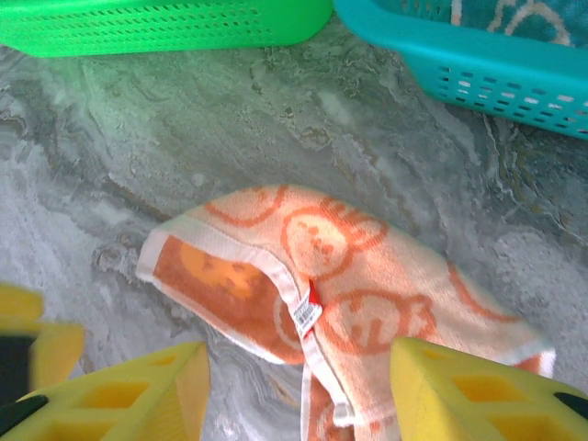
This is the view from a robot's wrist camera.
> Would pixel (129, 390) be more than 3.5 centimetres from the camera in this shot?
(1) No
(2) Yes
(2)
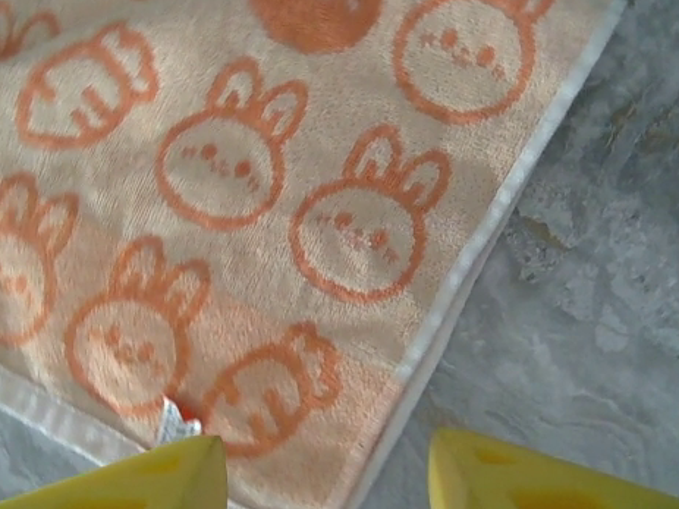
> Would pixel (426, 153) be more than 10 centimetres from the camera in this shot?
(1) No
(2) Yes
(2)
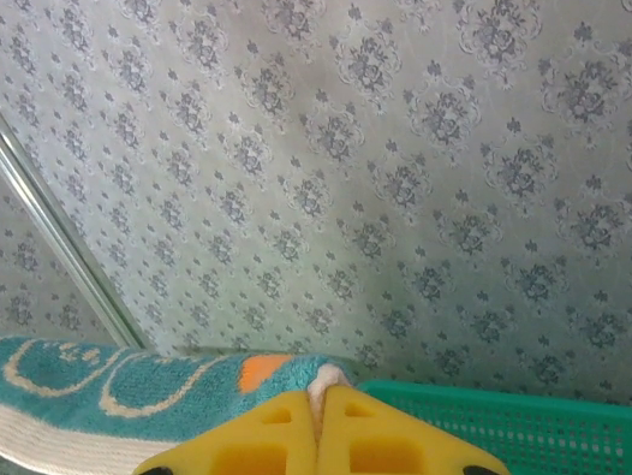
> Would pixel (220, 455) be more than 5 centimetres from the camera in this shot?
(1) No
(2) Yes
(2)
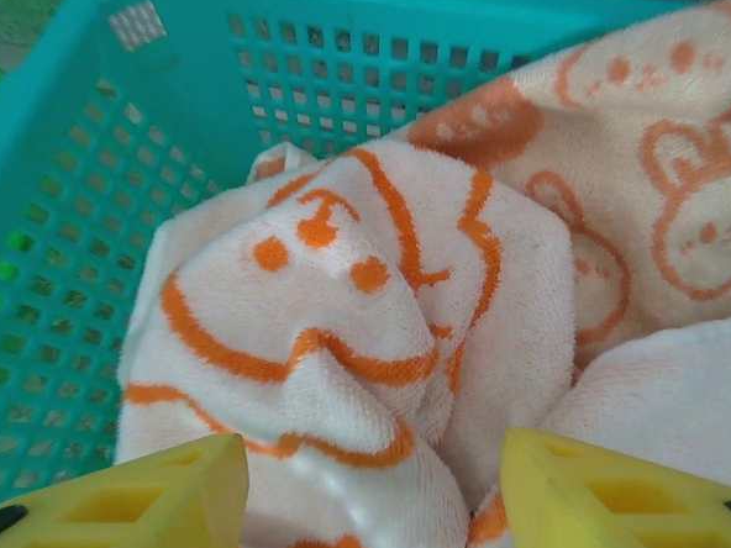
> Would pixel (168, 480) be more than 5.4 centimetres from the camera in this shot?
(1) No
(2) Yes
(2)
